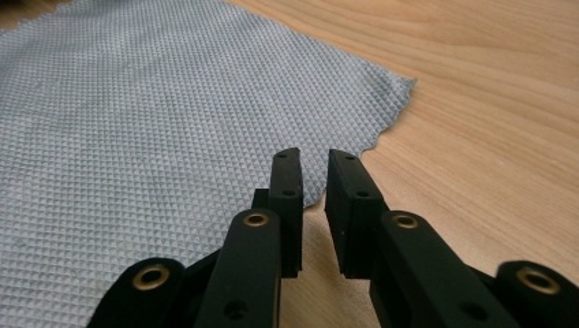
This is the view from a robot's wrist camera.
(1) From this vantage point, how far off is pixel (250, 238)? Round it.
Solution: 6 cm
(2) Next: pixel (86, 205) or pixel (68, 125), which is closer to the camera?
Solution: Pixel (86, 205)
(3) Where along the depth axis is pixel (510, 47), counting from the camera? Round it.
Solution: 17 cm
